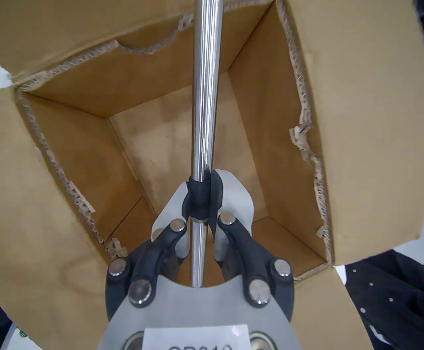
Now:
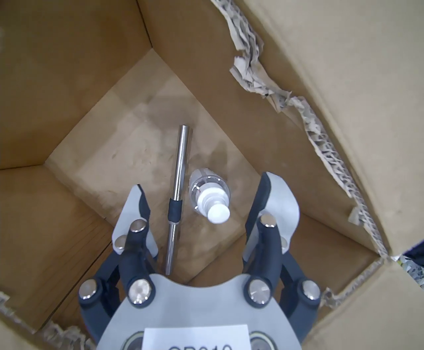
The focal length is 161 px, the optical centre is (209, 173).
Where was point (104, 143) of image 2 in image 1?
[163, 124]
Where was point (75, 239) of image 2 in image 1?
[123, 188]
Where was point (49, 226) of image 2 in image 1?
[111, 172]
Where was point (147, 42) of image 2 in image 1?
[227, 69]
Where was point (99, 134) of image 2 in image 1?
[163, 116]
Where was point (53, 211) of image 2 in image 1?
[112, 161]
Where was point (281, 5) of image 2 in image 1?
[329, 113]
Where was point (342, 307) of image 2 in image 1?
[296, 286]
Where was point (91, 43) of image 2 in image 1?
hidden
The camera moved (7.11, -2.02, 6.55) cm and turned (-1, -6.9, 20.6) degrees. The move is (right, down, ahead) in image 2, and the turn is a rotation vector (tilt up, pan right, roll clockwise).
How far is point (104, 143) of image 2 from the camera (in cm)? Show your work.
Same point in image 1: (163, 124)
Lens distortion: small
With the camera's turn undone = (163, 124) rotated by (1, 6.9, -20.6) degrees = (169, 138)
Shift in x = 169 − 104 = 65 px
Pixels from centre = 169 − 209 = -40 px
Depth = (focal length × move right − pixels from centre × move ahead) ÷ shift = (161 × 7.11 − (-40) × 6.55) ÷ 65 = (1144.71 − (-262)) ÷ 65 = 1406.71 ÷ 65 = 21.6 cm
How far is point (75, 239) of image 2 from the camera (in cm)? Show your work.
Same point in image 1: (123, 188)
Lens distortion: too large to triangulate
Depth by eye ≈ 17.5 cm
